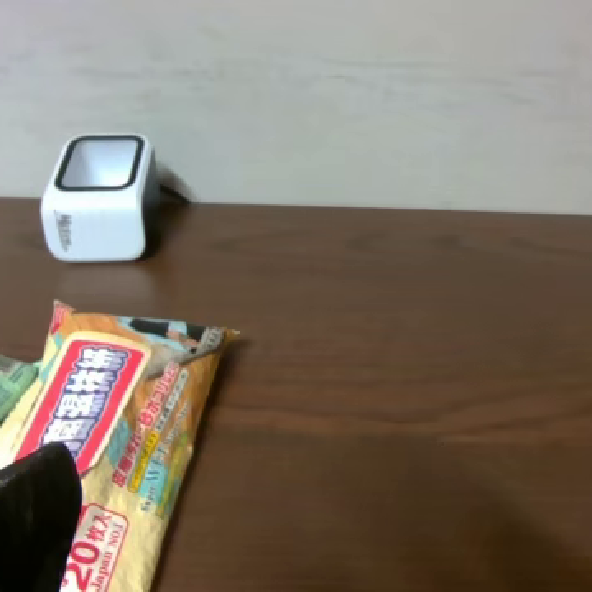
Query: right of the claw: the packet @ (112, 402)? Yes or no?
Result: No.
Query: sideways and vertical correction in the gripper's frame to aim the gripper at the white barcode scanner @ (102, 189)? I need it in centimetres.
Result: 21.3 centimeters left; 4.0 centimeters down.
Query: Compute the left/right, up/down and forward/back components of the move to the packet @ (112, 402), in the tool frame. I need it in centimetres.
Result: 11.6 centimeters left; 9.0 centimeters down; 14.9 centimeters forward.
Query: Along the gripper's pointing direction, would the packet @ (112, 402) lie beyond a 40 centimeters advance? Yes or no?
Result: No.
